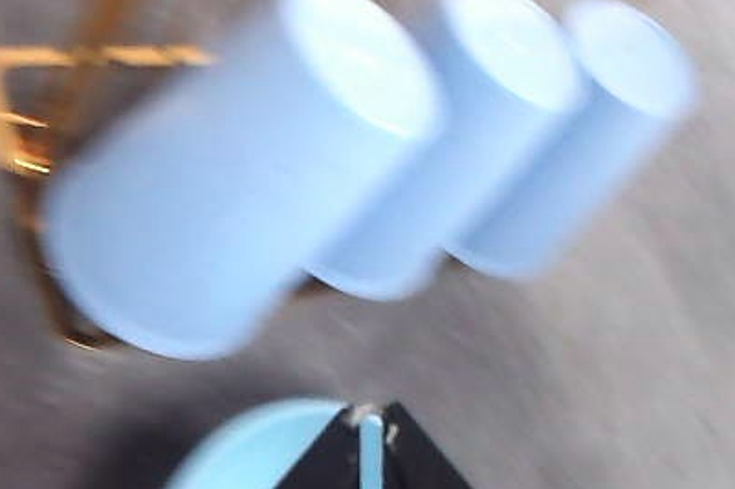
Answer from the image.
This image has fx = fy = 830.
Work out how long the cup at (184,222) is.
(A) 7.5 centimetres
(B) 4.3 centimetres
(C) 12.9 centimetres
(D) 22.4 centimetres
Answer: C
Range to the cup at (184,222)?
(A) 249.6 centimetres
(B) 23.6 centimetres
(C) 113.7 centimetres
(D) 51.8 centimetres
Answer: B
Edge to edge, how wide is the cup at (184,222)?
(A) 6.7 centimetres
(B) 3.4 centimetres
(C) 4.8 centimetres
Answer: A
